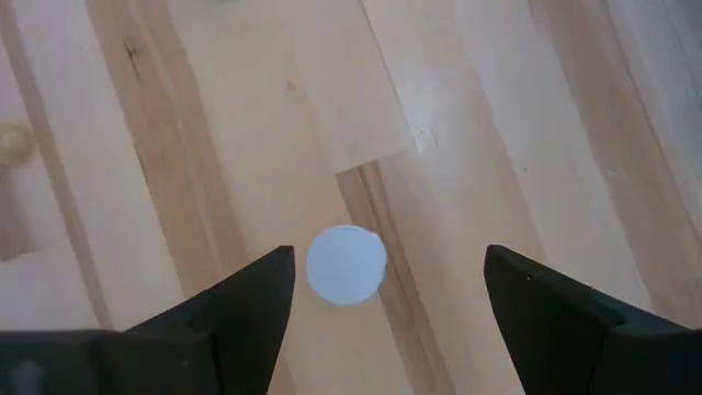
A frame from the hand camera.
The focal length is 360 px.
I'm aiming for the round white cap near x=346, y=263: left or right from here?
left
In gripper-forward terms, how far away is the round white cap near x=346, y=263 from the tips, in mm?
5
